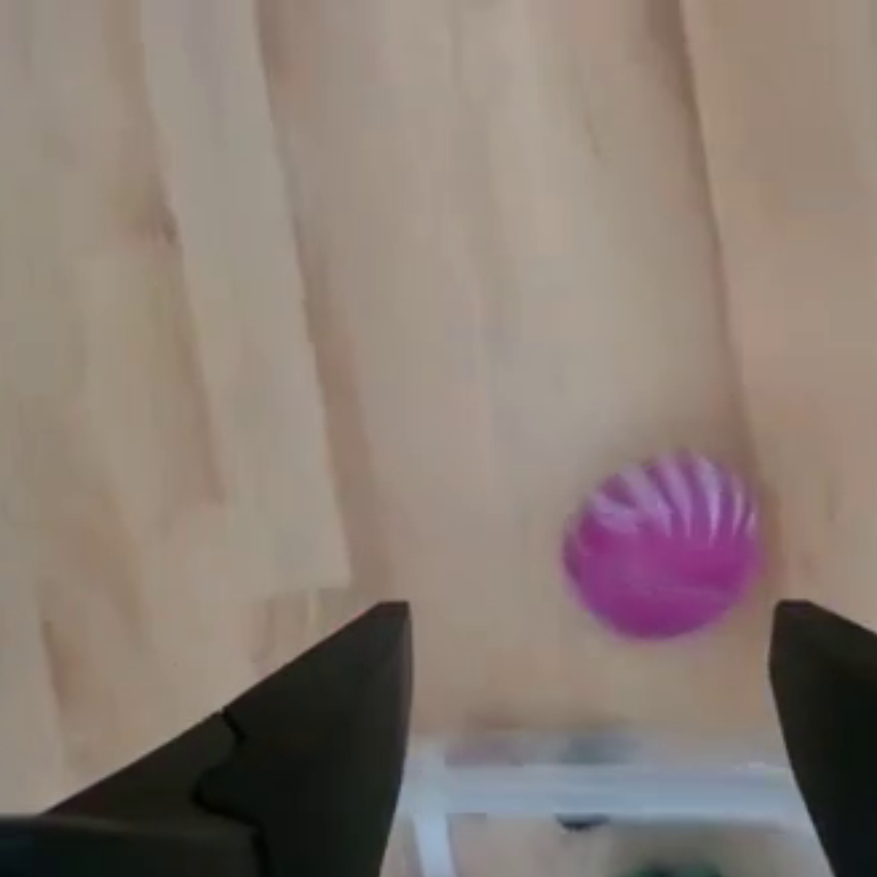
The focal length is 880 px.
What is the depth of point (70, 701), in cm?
33.3
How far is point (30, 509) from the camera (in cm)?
33.1
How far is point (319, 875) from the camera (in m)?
0.071
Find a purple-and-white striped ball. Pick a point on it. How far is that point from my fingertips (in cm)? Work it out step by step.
Where the fingertips would meet: pixel (605, 637), depth ≈ 10.9 cm
Purple-and-white striped ball: pixel (664, 536), depth ≈ 22.4 cm
Forward = object depth - fingertip depth = 22.4 - 10.9 = 11.5 cm
Right of the fingertips ≈ 2.6 cm
Down from the fingertips ≈ -0.6 cm
Straight-line distance = sqrt(forward^2 + right^2 + down^2) = sqrt(11.5^2 + 2.6^2 + (-0.6)^2) = 11.8 cm
